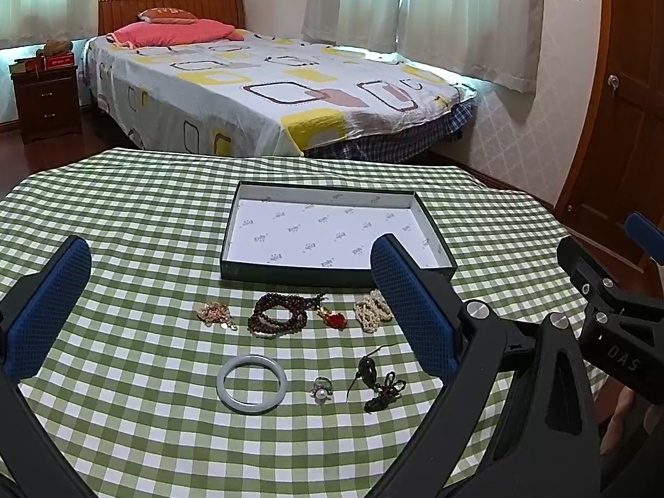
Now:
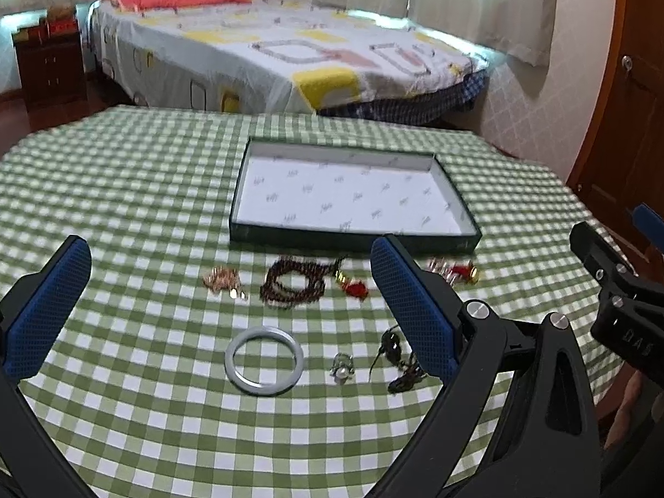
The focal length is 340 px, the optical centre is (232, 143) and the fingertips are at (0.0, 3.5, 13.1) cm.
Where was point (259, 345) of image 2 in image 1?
[247, 370]
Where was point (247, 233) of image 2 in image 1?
[237, 271]
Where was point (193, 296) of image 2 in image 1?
[188, 327]
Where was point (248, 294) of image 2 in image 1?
[237, 326]
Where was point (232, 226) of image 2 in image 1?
[223, 265]
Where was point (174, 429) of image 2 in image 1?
[172, 442]
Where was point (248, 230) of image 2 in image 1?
[237, 268]
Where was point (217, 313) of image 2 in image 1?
[209, 342]
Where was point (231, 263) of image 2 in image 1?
[222, 298]
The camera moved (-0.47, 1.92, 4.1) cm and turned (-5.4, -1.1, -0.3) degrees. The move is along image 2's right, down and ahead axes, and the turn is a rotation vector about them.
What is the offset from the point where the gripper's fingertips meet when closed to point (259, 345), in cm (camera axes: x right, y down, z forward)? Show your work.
In image 1: (247, 370)
Lens distortion: too large to triangulate
Depth by eye ≈ 26.9 cm
Right of the camera ≈ 2.5 cm
Down from the camera ≈ 18.4 cm
Offset = (right, down, depth) - fingertips = (2.5, 18.4, 26.9) - (0.0, 3.5, 13.1) = (2.5, 14.9, 13.8) cm
Between the fingers? no
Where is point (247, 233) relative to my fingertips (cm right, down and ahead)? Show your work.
In image 1: (237, 271)
Lens distortion: small
With the camera's turn undone = (237, 271) rotated by (5.4, 1.1, 0.3) degrees = (243, 236)
Disparity in x = 243 - 247 = -4 px, too small to triangulate
Depth by eye ≈ 38.1 cm
Right of the camera ≈ 1.8 cm
Down from the camera ≈ 10.3 cm
Offset = (right, down, depth) - fingertips = (1.8, 10.3, 38.1) - (0.0, 3.5, 13.1) = (1.8, 6.8, 25.0) cm
Between the fingers? no
